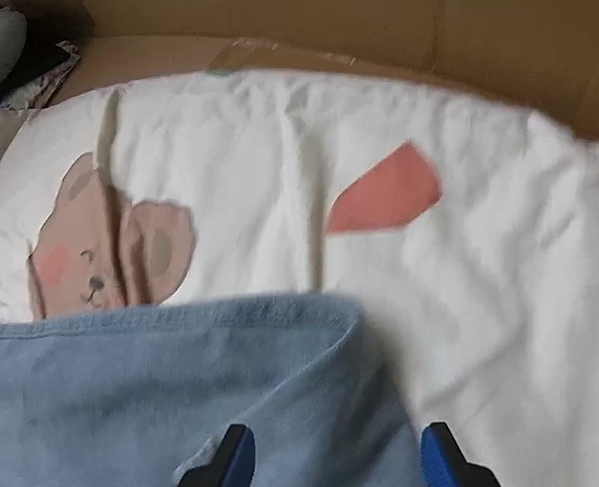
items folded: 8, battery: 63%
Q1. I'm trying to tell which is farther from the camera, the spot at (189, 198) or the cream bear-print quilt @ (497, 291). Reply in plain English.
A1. Comparing how far the spot at (189, 198) and the cream bear-print quilt @ (497, 291) are from the camera, the farther is the spot at (189, 198).

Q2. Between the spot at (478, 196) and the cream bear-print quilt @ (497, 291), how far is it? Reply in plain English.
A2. From the cream bear-print quilt @ (497, 291) to the spot at (478, 196) it is 6.3cm.

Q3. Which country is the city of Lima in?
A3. Peru

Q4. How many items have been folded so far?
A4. 8 items have been folded so far.

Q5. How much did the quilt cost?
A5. Can't tell from the photo

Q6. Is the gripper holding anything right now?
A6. No, its fingers look open

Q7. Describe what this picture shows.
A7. Two gripper fingers are over a blue cloth lying on a white quilt printed with a bear and a red shape, with brown cardboard behind.

